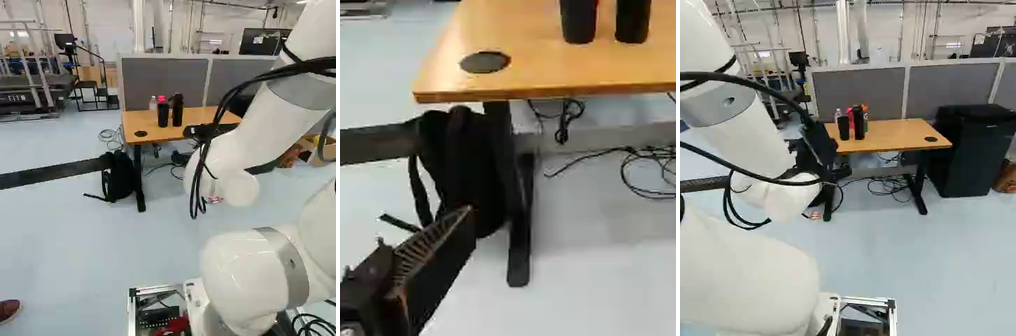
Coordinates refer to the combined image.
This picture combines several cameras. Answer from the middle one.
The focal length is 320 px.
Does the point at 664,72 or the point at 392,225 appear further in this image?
the point at 392,225

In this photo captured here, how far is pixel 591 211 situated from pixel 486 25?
28.51 inches

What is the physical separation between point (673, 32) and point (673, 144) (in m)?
0.811

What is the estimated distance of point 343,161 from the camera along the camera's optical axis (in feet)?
5.325

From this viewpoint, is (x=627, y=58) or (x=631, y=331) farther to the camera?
(x=631, y=331)

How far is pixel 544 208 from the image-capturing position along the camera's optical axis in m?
1.231

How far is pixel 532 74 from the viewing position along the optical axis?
597 mm

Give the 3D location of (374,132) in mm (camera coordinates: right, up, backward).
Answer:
(-597, 173, -1738)

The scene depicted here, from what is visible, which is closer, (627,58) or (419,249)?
(419,249)

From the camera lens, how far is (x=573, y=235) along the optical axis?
1118mm

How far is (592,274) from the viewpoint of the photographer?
1.006m

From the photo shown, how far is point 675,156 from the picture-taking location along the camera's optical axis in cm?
131.0

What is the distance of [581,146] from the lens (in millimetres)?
1404

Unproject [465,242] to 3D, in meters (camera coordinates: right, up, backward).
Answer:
(-0.021, -0.039, -0.188)

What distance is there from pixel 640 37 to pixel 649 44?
2.6 centimetres

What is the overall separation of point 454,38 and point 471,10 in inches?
7.42

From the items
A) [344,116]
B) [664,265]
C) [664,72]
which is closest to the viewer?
[664,72]

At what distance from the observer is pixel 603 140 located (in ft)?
4.516

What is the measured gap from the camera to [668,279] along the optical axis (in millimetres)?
933

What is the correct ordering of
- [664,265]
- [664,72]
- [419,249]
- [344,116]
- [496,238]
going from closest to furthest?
[419,249] → [664,72] → [664,265] → [496,238] → [344,116]

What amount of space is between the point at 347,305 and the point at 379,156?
1.556 m

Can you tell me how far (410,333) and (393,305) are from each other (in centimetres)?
1.6

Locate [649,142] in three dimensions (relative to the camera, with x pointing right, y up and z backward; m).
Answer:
(0.628, 0.115, -1.364)
